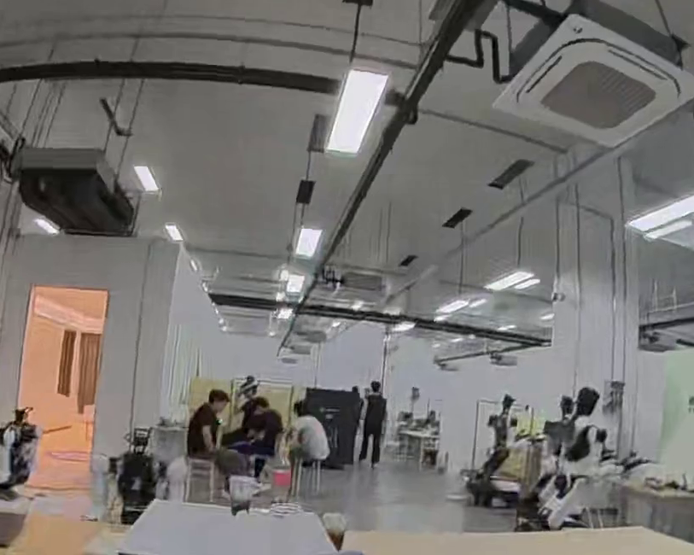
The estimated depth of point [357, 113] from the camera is 3.73 m.
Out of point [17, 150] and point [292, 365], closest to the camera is point [17, 150].
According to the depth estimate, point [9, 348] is 5.29 m from the camera.
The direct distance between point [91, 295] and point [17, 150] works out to 2.19 m.
